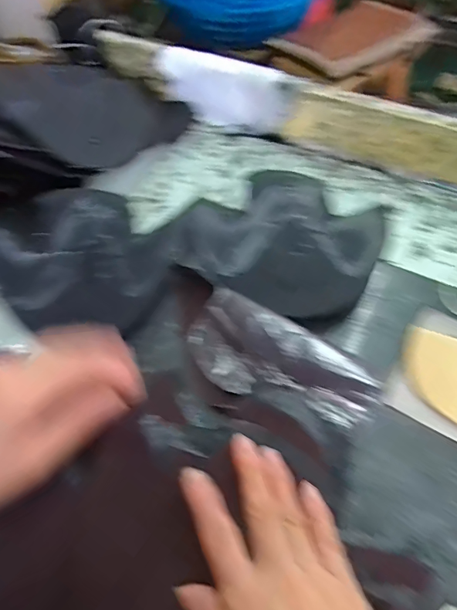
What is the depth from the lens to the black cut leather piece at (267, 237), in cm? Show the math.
Edge pixels: (187, 211), (365, 288)
True size across the view ≈ 18.7 cm
Apparent size = sqrt((365 - 187)^2 + (288 - 211)^2) = 194 px
Focal length ≈ 430 px
Distance = focal length * true size / apparent size = 430 * 18.7 / 194 = 41.4 cm
